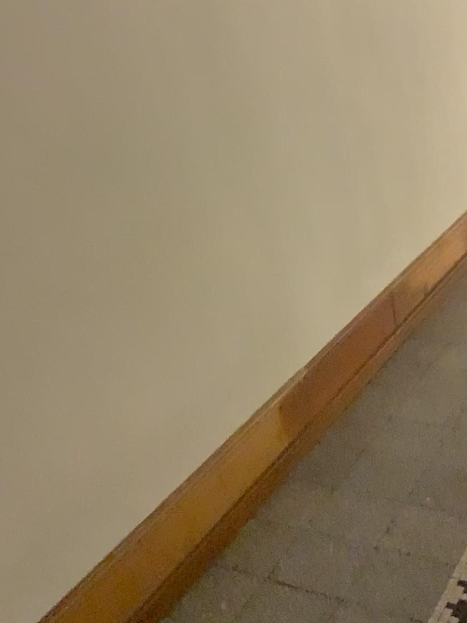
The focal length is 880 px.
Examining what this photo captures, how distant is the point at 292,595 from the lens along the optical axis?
7.03 feet

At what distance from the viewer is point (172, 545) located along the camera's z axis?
7.19ft

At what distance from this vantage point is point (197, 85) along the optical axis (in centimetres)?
218

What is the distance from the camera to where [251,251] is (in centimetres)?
246

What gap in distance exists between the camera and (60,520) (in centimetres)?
189

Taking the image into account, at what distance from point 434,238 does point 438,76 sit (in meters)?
0.68

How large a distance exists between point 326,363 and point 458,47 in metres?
1.78

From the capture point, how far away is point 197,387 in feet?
7.53

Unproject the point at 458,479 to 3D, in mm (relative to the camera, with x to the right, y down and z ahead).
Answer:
(615, 453, 2472)

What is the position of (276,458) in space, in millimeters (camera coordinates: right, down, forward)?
(123, 421, 2601)

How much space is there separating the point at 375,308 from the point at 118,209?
1.46 metres

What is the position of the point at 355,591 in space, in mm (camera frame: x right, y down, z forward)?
(282, 644, 2125)

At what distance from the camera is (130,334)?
204cm

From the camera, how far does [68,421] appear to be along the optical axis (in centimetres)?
188

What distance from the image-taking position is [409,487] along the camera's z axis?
8.10ft
